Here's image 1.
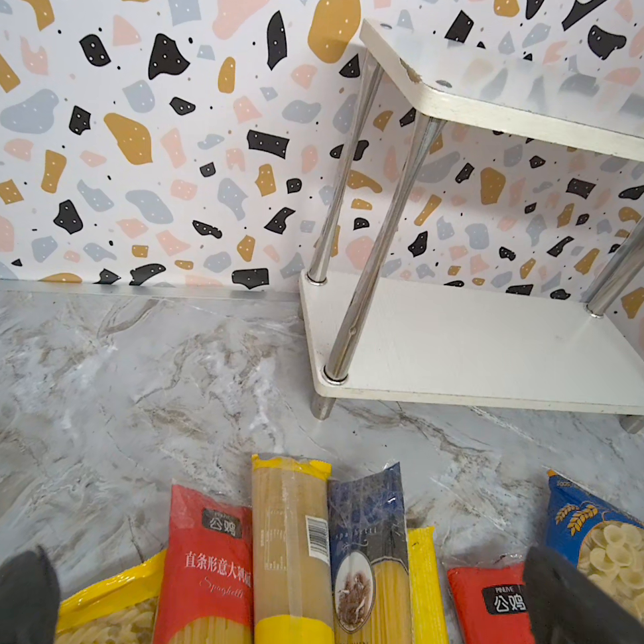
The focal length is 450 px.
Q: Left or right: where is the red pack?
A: right
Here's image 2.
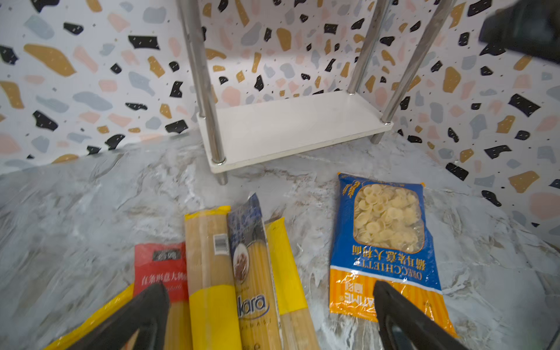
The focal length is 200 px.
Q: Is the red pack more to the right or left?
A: left
